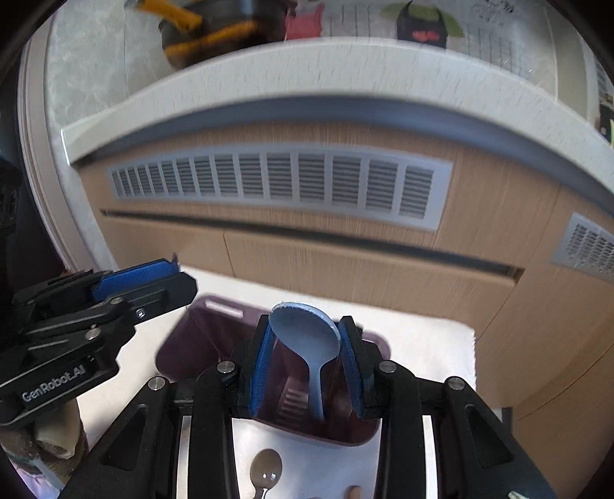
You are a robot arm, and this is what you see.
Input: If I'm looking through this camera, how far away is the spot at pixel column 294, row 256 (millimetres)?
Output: 325 millimetres
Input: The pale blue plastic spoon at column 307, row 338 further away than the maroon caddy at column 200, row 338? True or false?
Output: false
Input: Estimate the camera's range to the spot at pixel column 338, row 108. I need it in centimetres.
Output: 18.9 centimetres
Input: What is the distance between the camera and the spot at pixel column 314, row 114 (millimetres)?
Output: 200 millimetres
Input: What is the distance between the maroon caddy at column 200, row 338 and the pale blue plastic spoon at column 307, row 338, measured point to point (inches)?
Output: 6.2 inches
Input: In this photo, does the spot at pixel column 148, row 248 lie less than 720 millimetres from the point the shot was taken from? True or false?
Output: true
